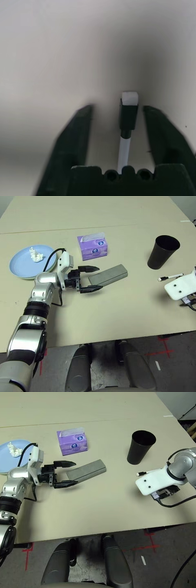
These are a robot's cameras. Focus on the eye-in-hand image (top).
> So is the thin white pen @ <128, 122> further from the camera than 0.3 metres, would you say? Return a boolean.
false
> I need to know which of point <98, 139> and point <76, 53> is farther from the camera.
Point <98, 139> is the farther one.
> Judging by depth only, is point <122, 34> nearer to the viewer than point <64, 102>? Return a boolean.
true
> How far does the camera sit from point <94, 23>?
About 0.102 metres.
